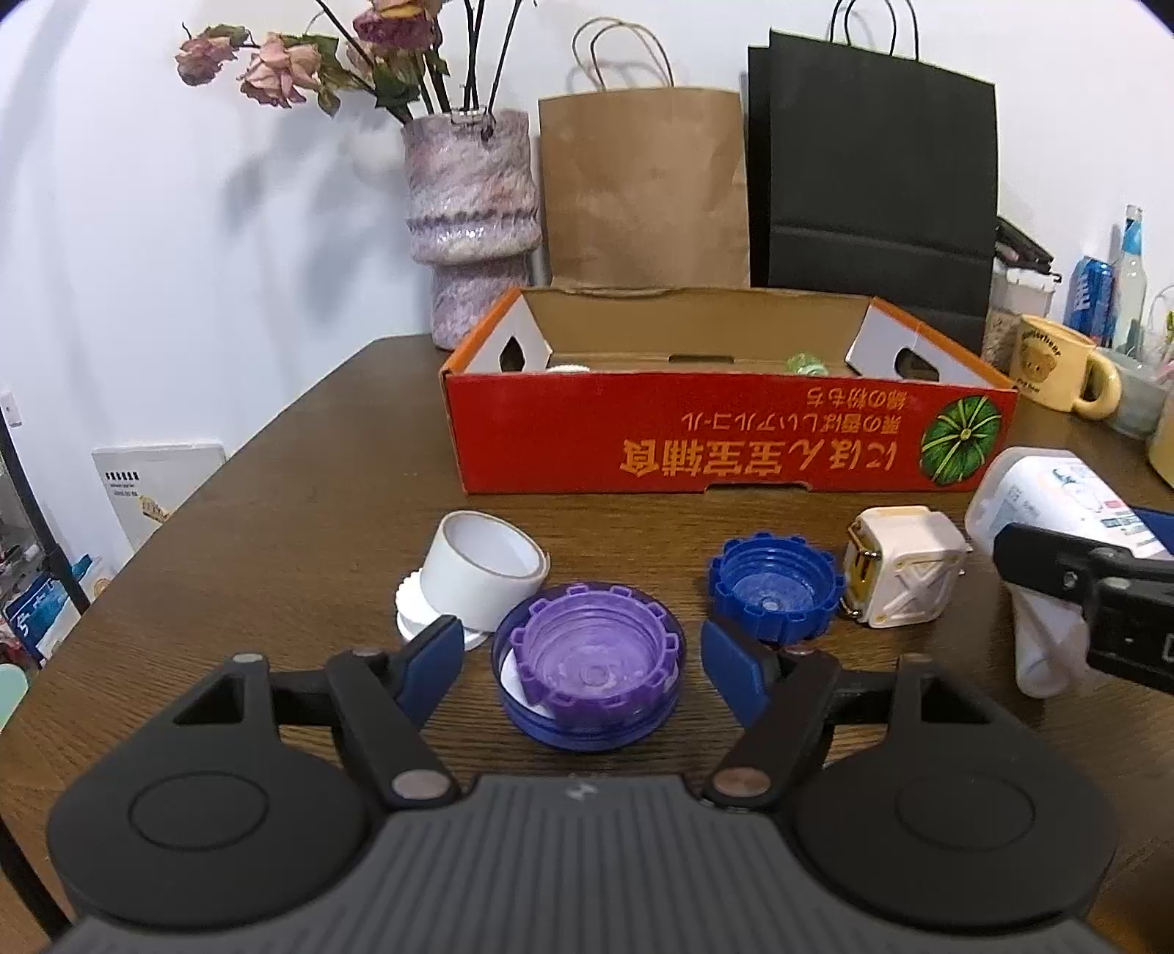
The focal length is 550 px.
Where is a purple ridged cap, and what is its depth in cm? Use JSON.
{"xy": [596, 654], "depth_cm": 15.7}
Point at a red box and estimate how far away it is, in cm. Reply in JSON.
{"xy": [687, 398], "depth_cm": 25.6}
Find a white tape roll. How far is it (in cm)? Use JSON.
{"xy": [478, 568], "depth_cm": 18.3}
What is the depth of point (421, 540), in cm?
26.3
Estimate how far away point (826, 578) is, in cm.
20.3
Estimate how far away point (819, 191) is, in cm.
41.1
